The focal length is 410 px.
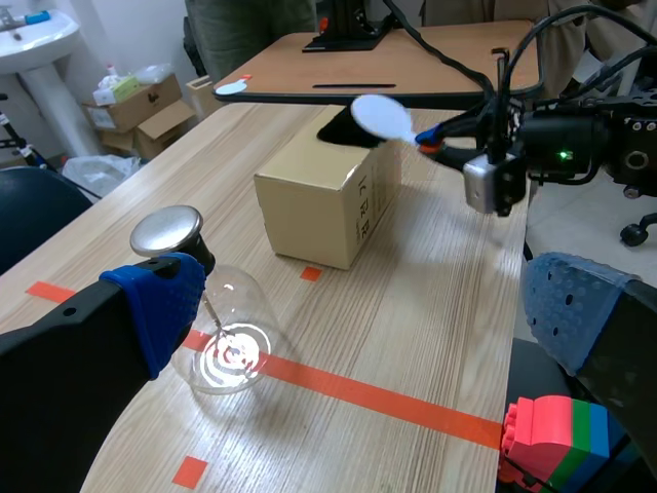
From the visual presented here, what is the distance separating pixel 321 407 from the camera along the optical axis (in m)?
0.33

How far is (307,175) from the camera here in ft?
1.28

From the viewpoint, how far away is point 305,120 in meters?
0.72

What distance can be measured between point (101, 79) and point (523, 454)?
8.266 ft

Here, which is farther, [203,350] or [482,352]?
[482,352]

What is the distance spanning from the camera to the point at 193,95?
1.91 meters

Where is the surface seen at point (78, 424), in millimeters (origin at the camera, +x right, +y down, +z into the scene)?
(-44, 29, 69)

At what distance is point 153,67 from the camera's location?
2.18 meters

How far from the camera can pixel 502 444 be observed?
0.929 feet

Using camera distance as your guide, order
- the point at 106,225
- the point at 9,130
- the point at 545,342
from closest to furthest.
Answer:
the point at 545,342, the point at 106,225, the point at 9,130

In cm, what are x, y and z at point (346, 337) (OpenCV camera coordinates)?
(1.4, 7.6, 37.3)

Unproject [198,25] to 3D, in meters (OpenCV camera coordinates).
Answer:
(-0.386, -0.669, 1.160)

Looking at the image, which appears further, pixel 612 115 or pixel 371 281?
pixel 371 281

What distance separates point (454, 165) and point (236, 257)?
0.862ft

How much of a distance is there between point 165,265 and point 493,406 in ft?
0.96

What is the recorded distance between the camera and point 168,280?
0.09 m

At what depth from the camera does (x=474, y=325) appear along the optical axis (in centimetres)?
36.4

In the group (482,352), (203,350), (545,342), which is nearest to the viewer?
(545,342)

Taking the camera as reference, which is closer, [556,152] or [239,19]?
[556,152]

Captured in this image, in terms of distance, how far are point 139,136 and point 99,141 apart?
0.967ft

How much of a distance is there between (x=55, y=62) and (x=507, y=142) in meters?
2.50

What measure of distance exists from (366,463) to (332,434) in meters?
0.03

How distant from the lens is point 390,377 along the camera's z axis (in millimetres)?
337
